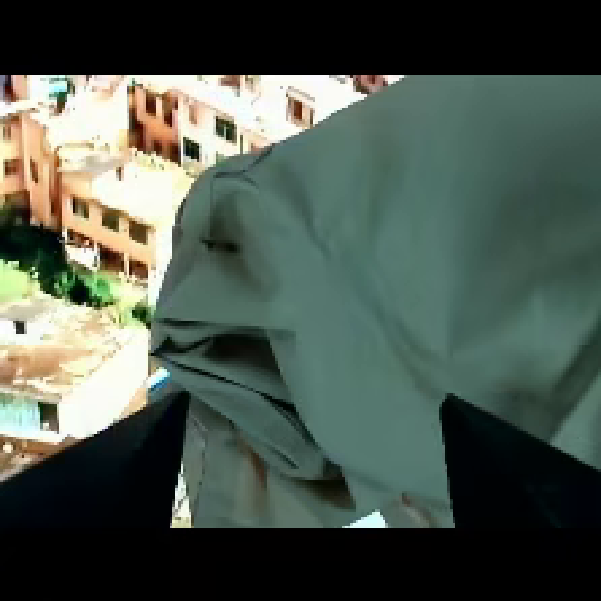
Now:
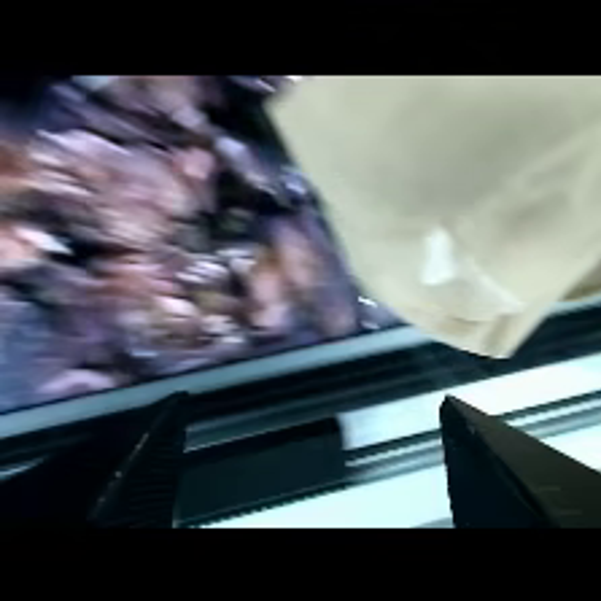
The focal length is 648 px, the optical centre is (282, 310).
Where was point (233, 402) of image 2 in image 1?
out of view
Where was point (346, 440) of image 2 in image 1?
out of view
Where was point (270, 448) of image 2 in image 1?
out of view
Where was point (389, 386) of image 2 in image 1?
out of view
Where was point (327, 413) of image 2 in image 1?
out of view
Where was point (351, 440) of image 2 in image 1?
out of view
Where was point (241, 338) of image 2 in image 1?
out of view
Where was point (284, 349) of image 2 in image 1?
out of view
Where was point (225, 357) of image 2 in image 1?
out of view
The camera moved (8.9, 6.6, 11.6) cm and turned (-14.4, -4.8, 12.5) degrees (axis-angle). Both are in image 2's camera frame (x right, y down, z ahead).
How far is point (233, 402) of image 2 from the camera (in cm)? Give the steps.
Match in image 1: out of view, so can't triangulate
Depth ≈ 34.3 cm
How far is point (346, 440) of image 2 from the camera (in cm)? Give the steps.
Match in image 1: out of view, so can't triangulate
Depth ≈ 36.5 cm
